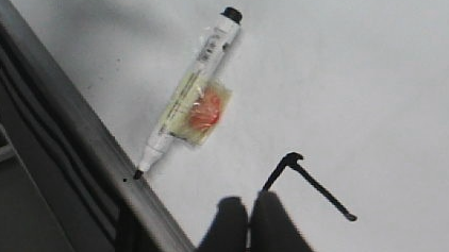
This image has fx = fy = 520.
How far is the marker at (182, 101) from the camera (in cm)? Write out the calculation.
Real size ≈ 14.1 cm
Endpoints: (135, 178), (238, 10)
Apparent size = √((238 − 135)² + (178 − 10)²) = 197 px
Distance = focal length × real size ÷ apparent size = 520 × 14.1 ÷ 197 = 37.2 cm
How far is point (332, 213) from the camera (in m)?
0.316
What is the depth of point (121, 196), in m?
0.374
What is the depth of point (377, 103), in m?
0.317
